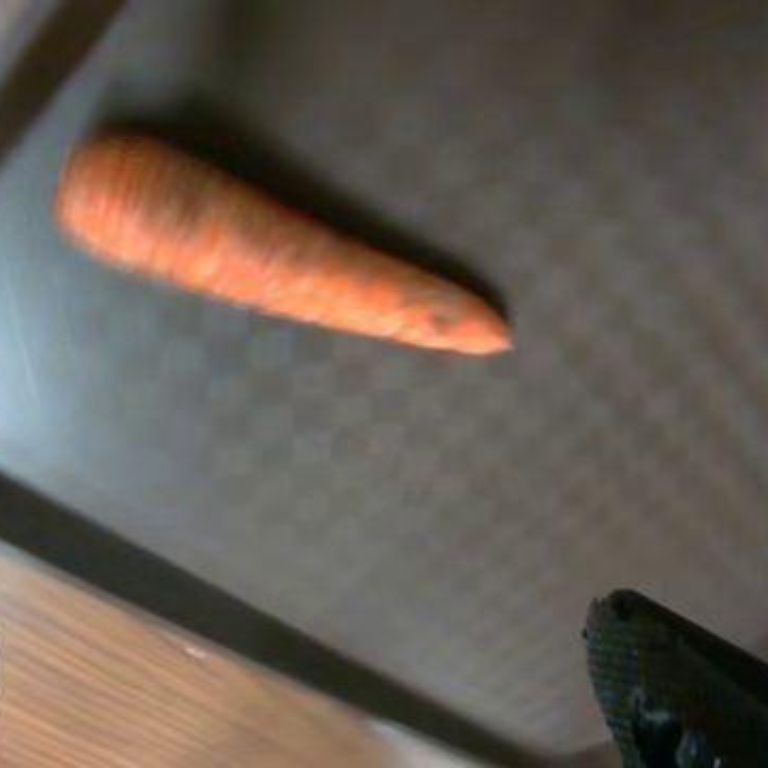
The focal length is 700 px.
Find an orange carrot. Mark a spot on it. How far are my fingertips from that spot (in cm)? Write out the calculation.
Where the fingertips would meet: at (278, 631), depth ≈ 9.5 cm
Orange carrot: at (186, 227), depth ≈ 15.4 cm
Forward = object depth - fingertip depth = 15.4 - 9.5 = 5.9 cm
Right of the fingertips ≈ -2.1 cm
Down from the fingertips ≈ -6.9 cm
Distance = √(forward² + right² + down²) = √(5.9² + (-2.1)² + (-6.9)²) = 9.3 cm
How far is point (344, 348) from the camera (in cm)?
20.9
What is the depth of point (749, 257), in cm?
21.8
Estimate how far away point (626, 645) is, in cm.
8.7
